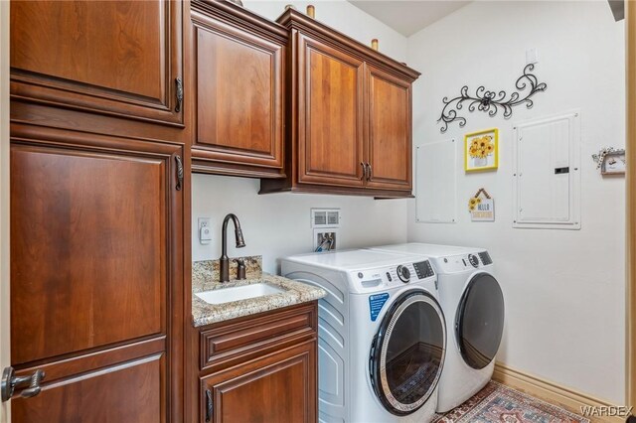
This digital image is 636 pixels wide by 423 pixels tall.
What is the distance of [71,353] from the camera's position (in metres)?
0.84

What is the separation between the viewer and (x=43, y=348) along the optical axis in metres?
0.80

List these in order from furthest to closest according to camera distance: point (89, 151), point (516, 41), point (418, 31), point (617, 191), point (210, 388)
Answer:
1. point (418, 31)
2. point (516, 41)
3. point (617, 191)
4. point (210, 388)
5. point (89, 151)

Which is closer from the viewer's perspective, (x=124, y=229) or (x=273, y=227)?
(x=124, y=229)

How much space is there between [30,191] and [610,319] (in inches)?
111

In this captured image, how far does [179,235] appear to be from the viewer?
1019 millimetres

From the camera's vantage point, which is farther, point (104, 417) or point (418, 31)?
point (418, 31)

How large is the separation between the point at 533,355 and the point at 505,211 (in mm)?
1055

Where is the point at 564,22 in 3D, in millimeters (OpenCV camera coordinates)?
(1653, -1267, 2002)

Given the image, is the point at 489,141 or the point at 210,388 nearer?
the point at 210,388

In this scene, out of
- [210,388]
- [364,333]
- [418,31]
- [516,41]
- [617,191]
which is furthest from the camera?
[418,31]

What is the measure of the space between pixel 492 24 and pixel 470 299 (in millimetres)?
2136

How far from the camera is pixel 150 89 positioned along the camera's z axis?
975 mm

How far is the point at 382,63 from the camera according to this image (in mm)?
2070

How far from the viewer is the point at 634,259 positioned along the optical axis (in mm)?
443

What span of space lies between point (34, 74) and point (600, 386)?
307cm

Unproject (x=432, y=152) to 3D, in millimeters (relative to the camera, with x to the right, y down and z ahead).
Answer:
(1054, -543, 2748)

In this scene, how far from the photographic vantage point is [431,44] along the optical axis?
2.77 meters

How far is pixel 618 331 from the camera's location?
179cm

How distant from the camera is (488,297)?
6.76 ft

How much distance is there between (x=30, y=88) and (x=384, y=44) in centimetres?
268

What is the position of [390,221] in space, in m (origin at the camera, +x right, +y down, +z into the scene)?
(0.67, 0.10, 2.80)

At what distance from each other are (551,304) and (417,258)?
108cm
